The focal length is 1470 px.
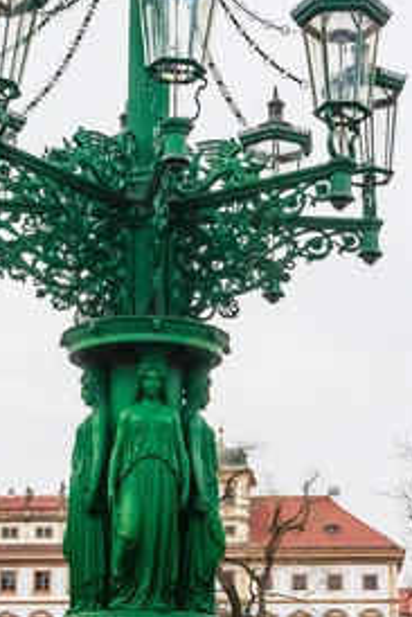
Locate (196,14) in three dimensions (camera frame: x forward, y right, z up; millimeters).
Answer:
(7373, -45, 1468)

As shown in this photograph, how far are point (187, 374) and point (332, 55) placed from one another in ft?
6.57

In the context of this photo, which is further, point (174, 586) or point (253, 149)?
point (253, 149)

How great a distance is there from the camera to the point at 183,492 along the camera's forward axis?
26.3 ft

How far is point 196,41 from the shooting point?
736 centimetres

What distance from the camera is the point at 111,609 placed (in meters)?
7.92

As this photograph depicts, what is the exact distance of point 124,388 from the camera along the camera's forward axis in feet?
27.6

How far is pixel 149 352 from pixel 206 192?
0.95m

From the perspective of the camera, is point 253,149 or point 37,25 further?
point 253,149

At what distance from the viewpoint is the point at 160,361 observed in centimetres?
827

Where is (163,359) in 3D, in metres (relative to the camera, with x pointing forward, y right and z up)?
(8.29, -0.24, -0.28)

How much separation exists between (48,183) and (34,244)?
14.8 inches

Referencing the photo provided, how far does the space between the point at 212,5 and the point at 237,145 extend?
5.13 feet

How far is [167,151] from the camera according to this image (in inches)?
283

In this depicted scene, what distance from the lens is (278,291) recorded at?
8.87 metres

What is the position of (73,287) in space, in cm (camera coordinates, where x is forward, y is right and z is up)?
(863, -78, 13)

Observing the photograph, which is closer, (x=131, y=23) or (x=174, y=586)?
(x=174, y=586)

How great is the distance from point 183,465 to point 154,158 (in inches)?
74.1

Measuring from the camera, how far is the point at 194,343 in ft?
27.3

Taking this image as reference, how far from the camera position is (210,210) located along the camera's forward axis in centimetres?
849

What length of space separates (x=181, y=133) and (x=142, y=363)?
62.4 inches
